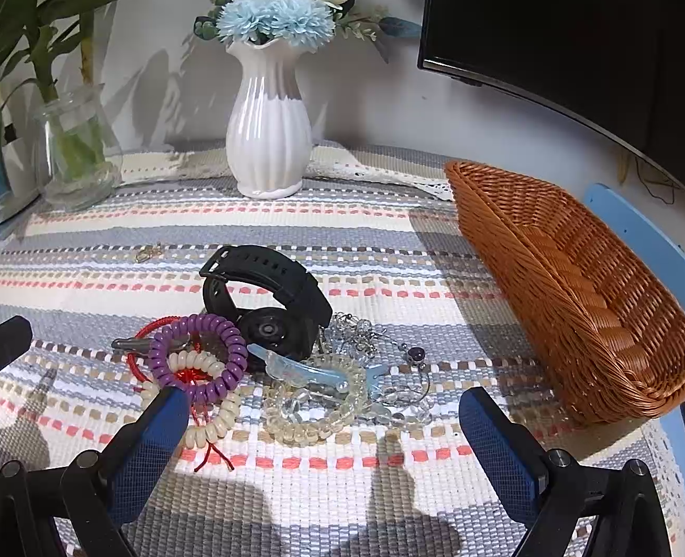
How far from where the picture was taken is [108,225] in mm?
283

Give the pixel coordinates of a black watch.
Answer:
(271, 298)

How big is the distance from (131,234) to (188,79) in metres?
0.25

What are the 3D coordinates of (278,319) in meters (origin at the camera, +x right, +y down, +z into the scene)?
(-0.038, 0.024, 0.186)

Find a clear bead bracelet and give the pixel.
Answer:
[318, 408]

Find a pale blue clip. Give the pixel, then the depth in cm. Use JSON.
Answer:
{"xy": [299, 369], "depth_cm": 15.8}

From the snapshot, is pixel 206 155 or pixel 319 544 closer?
pixel 319 544

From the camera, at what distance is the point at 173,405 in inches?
3.42

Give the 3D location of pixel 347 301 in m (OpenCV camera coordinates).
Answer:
(0.004, 0.016, 0.227)

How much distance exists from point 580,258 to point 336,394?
0.30 m

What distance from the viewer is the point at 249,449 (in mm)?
136

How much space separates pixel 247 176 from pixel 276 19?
0.17m

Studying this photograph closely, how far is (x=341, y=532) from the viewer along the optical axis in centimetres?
10.9

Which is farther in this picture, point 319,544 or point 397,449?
point 397,449

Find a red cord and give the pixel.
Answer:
[150, 330]

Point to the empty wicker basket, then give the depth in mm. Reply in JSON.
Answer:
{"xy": [569, 293], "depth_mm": 152}

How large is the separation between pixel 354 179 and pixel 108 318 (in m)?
0.31

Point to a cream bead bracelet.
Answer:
(218, 422)

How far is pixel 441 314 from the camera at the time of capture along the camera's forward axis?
22.5cm

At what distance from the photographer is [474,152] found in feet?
1.45

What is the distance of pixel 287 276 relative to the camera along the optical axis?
0.508ft

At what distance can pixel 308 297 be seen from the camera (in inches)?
6.20

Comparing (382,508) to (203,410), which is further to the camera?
(203,410)
